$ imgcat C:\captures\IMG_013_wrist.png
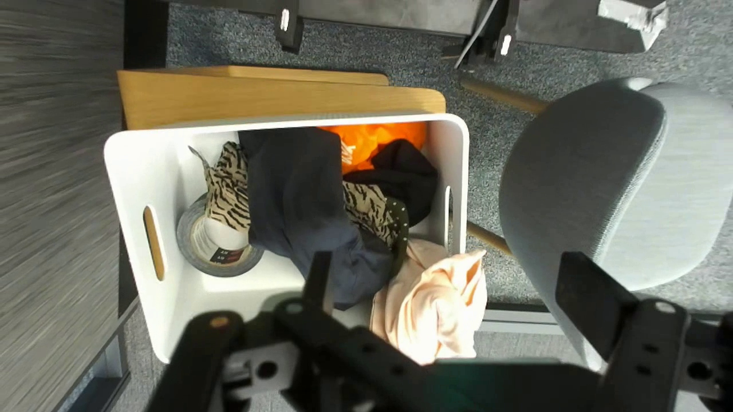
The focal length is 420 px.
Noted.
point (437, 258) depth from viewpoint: 53 centimetres.
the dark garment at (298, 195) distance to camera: 43 centimetres.
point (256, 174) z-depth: 46 centimetres.
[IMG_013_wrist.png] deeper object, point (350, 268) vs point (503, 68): Point (503, 68).
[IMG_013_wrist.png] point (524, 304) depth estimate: 150 centimetres.
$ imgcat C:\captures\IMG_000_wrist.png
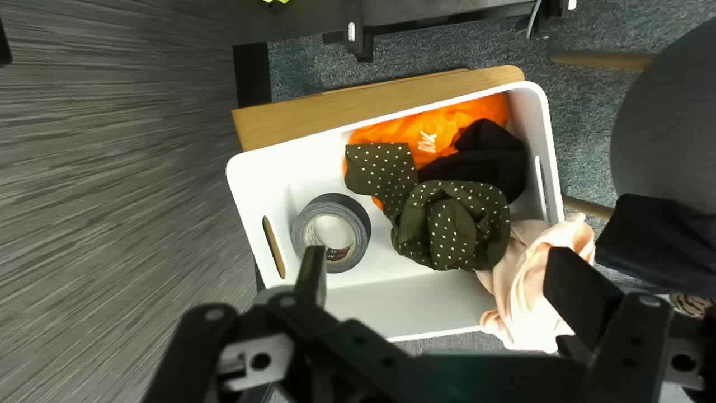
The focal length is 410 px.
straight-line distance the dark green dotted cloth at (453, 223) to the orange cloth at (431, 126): 13 centimetres.
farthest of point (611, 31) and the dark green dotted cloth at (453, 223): Point (611, 31).
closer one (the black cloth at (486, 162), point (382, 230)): The black cloth at (486, 162).
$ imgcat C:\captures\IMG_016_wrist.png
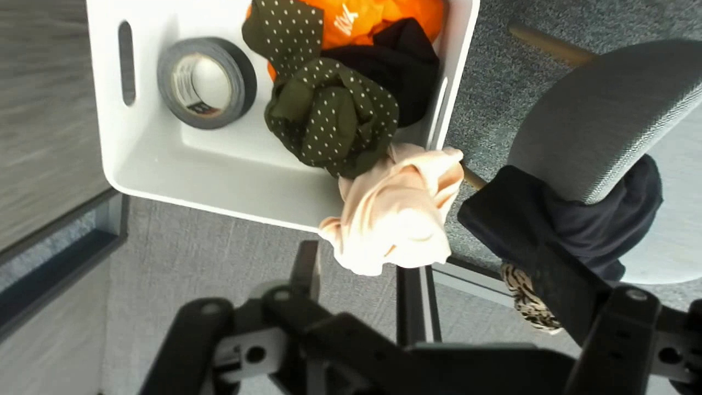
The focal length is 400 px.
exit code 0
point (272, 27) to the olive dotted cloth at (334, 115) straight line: 15 centimetres.
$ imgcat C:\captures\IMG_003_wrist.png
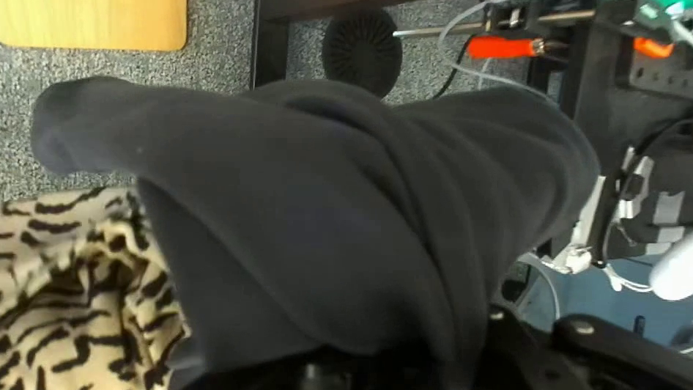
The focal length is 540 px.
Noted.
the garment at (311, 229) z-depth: 11 centimetres.
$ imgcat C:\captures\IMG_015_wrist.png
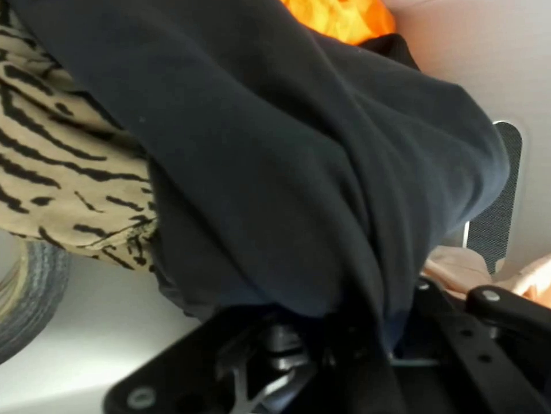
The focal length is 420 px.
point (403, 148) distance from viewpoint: 12 centimetres.
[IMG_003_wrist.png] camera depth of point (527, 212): 14 centimetres.
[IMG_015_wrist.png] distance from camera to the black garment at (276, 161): 10 centimetres.
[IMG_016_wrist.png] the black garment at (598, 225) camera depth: 45 centimetres.
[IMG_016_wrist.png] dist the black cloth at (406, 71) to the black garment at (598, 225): 28 centimetres.
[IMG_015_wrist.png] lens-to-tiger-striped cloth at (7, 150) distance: 12 centimetres.
